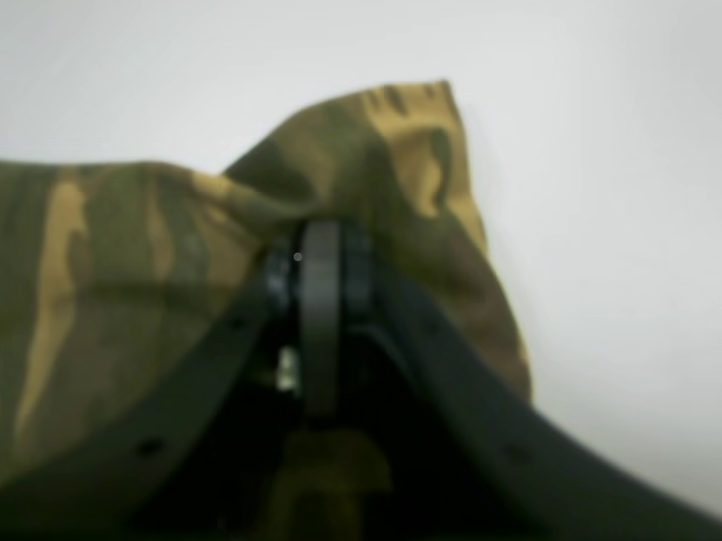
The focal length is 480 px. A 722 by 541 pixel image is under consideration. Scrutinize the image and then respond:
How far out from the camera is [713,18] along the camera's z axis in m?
0.116

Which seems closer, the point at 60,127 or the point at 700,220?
the point at 700,220

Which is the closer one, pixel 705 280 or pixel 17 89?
pixel 705 280

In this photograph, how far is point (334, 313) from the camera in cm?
9.1

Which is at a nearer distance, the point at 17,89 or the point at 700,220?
the point at 700,220

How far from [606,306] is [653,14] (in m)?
0.070

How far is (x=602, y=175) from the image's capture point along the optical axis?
0.394 feet

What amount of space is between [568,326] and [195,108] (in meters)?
0.124

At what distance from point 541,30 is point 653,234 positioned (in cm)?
5.7

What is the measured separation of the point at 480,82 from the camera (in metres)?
0.127

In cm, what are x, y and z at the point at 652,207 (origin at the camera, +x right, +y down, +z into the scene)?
(6.9, -1.5, 11.8)

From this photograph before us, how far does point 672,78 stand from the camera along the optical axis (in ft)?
0.384

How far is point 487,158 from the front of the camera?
0.126 m

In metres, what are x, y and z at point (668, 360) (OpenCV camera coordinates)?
(0.072, 0.021, 0.117)

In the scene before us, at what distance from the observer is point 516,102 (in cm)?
12.5

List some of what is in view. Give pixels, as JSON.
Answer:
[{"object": "T-shirt", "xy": [58, 256]}]

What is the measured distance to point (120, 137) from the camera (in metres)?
0.154

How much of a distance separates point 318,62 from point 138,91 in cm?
6.2
